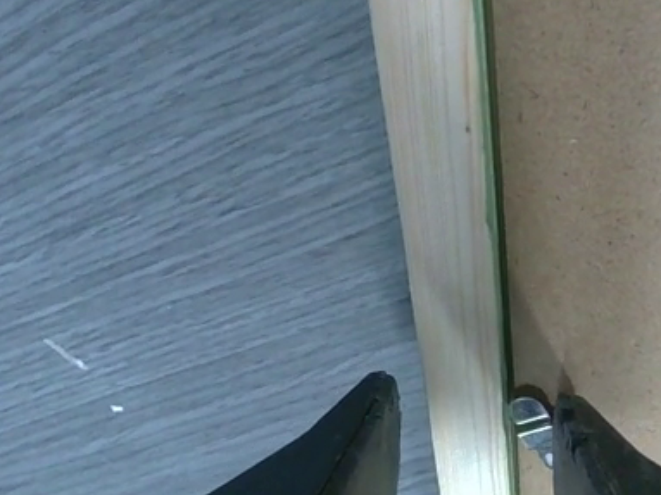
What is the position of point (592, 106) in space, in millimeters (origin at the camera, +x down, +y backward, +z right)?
(-23, -117, 42)

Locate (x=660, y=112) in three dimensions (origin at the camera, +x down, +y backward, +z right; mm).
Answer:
(-22, -113, 52)

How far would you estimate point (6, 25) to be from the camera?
14.9cm

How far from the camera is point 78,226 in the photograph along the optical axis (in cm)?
16.7

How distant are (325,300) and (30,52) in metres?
0.069

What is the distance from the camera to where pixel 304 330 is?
16.6cm

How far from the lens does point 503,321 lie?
0.460 feet

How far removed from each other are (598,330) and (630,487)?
0.055 meters

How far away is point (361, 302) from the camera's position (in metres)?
0.158

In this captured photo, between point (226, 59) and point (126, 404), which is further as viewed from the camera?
point (126, 404)

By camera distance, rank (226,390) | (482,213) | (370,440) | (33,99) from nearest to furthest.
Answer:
(370,440)
(482,213)
(33,99)
(226,390)

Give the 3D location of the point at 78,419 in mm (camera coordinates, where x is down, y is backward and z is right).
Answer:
(43, -198, -61)

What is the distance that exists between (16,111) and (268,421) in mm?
83

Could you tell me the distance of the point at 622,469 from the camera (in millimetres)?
90

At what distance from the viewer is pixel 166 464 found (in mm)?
199

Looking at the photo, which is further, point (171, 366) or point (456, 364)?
point (171, 366)

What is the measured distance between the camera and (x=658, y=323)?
13.1 cm

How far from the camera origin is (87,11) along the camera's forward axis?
143 millimetres

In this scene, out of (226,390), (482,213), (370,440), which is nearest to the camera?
(370,440)

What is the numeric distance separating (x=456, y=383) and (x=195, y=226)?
0.061 metres

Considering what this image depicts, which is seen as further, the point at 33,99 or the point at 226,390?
the point at 226,390

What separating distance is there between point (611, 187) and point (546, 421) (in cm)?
5.4
